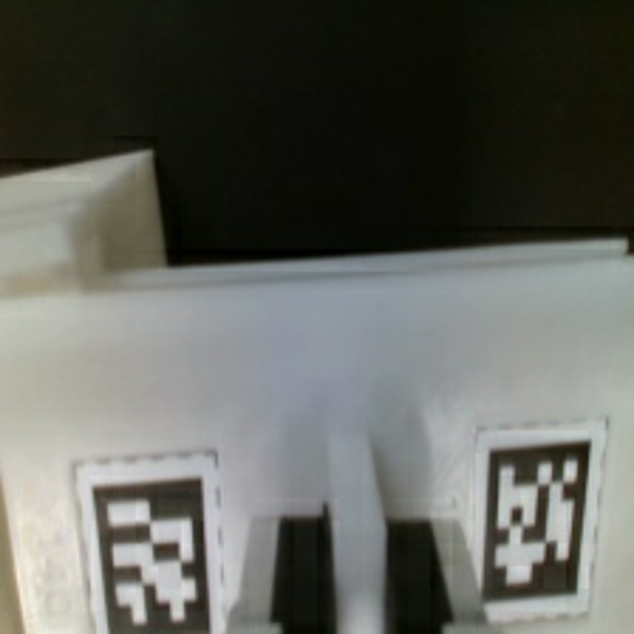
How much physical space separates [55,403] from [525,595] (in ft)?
0.401

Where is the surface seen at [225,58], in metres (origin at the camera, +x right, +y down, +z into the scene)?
(-0.027, -0.040, 0.125)

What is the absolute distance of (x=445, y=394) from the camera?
11.0 cm

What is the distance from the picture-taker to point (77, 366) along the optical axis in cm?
10.4

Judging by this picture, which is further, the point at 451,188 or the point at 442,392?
the point at 451,188

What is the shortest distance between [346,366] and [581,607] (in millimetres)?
76

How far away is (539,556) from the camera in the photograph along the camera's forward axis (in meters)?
0.119

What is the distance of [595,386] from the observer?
0.112 metres

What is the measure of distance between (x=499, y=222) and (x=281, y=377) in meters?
0.078

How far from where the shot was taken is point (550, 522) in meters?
0.118

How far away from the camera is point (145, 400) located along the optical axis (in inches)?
4.21

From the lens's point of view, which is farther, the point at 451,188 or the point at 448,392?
the point at 451,188

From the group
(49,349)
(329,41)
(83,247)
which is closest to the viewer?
(83,247)

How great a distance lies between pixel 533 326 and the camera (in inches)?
4.28

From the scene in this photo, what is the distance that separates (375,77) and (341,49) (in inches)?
0.43

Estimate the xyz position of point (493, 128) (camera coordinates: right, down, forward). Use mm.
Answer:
(52, -31, 136)

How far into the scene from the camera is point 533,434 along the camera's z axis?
113 mm

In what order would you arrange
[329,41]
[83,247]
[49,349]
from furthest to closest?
[329,41] > [49,349] > [83,247]

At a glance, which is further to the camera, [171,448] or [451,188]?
[451,188]

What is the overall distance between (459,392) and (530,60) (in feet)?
0.212

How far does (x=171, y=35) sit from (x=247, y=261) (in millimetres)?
41

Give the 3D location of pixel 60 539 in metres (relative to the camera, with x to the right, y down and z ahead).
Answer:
(-0.065, 0.032, 0.112)

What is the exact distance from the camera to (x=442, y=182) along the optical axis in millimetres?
138
